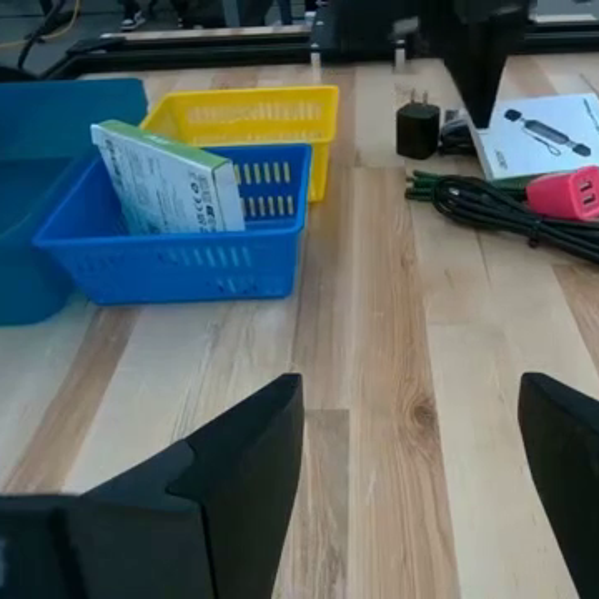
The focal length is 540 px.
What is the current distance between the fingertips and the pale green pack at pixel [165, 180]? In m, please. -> 0.265 m.
